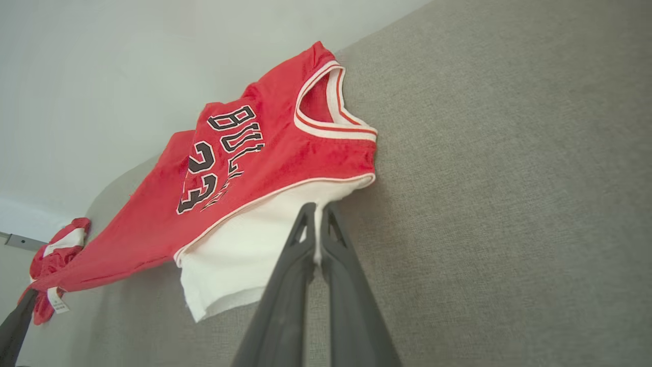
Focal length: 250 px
At what distance from the camera does pixel <266, 70> appear? Roughly is fine. Say it as you would aloud. -> Fifty-six centimetres.
Relative to the camera, is pixel <187, 336> nearer than pixel <221, 151>? (Y/N) -> Y.
How far does the camera sit from pixel <516, 226>? Roughly is fine. Say it as you would aloud. -> Seventeen centimetres.
Camera-wise, pixel <605, 320> or pixel <299, 41>, which is closer? -> Pixel <605, 320>.
Camera distance of pixel <415, 252>? Roughly is fine. Say it as you would aloud. -> Nineteen centimetres.
Please determine how far apart pixel <516, 226> and pixel <299, 41> are. Roughly is fine. Say it as you would aloud. -> Fifty-two centimetres.
If I drew a straight line from pixel <605, 320> to pixel <415, 252>, how long would it be? Roughly is fine. Say it as you would aloud. -> Eleven centimetres.
